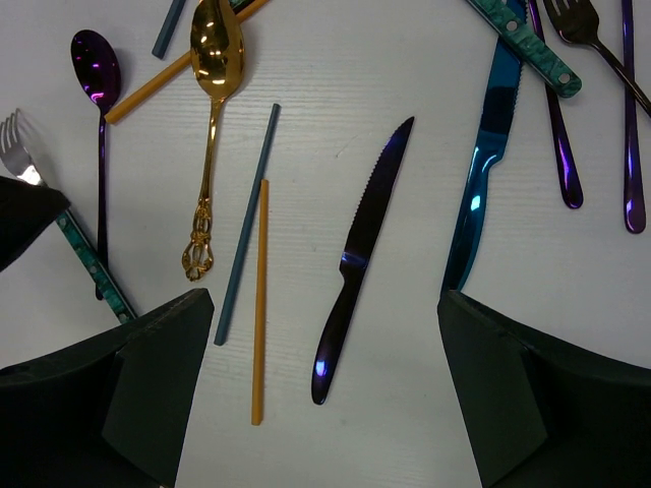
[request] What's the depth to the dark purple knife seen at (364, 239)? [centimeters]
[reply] The depth is 28.1 cm.
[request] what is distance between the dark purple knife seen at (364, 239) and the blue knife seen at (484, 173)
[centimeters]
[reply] I'd say 9.0 cm.
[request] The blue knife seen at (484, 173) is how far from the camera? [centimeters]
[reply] 26.1 cm, roughly.
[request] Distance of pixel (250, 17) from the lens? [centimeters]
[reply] The depth is 28.9 cm.
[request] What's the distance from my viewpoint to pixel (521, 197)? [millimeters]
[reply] The depth is 261 mm.
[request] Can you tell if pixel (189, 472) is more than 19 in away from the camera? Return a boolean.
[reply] False
